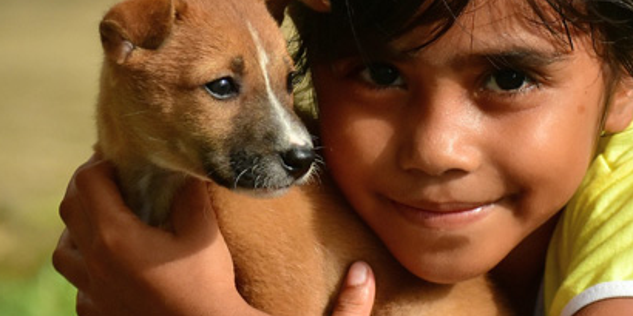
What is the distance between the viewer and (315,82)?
2.64 meters

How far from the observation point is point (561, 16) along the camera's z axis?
7.92ft

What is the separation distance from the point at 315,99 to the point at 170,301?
525 millimetres

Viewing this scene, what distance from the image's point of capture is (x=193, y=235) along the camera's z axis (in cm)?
252

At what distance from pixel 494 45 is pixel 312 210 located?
55 centimetres

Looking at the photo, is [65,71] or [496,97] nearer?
[496,97]

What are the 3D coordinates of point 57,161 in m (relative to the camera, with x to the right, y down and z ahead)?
(-1.55, 0.02, 7.84)

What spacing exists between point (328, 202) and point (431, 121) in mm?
405

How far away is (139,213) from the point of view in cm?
268

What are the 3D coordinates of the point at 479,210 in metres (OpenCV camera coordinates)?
(0.32, 0.10, 2.50)

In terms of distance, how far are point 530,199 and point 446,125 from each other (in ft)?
0.82

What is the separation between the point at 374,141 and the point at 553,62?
38 cm

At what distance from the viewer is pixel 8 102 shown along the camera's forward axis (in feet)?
29.8

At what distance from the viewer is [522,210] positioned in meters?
2.53

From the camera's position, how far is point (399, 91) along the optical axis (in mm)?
2482

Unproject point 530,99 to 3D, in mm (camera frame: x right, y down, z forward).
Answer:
(409, -112, 2434)

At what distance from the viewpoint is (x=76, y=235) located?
8.84ft

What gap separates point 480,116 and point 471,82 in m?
0.07

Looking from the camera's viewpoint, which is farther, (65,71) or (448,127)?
(65,71)

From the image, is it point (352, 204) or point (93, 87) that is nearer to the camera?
point (352, 204)

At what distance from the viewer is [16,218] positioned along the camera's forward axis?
22.7 ft
